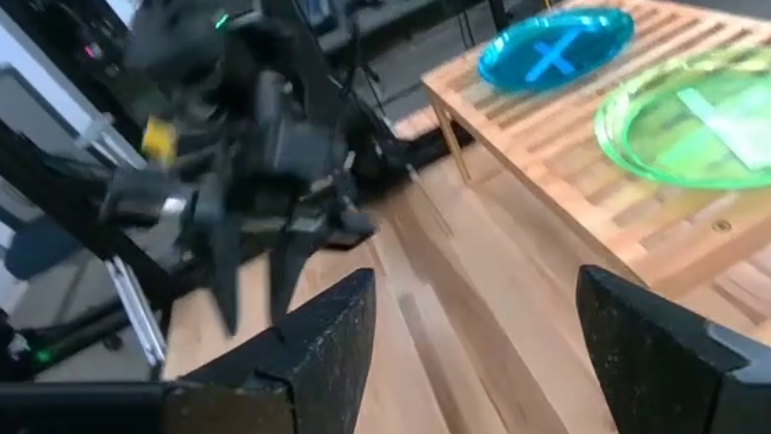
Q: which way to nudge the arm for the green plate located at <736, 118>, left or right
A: I'm going with right.
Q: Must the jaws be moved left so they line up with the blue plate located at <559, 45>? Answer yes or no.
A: No.
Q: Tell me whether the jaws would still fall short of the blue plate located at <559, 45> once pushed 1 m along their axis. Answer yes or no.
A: No.
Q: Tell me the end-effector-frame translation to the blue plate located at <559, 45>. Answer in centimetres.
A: You'd move 11.9 cm right, 4.9 cm up and 41.8 cm forward.
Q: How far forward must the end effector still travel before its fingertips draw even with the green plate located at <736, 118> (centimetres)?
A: It's 21.4 cm.
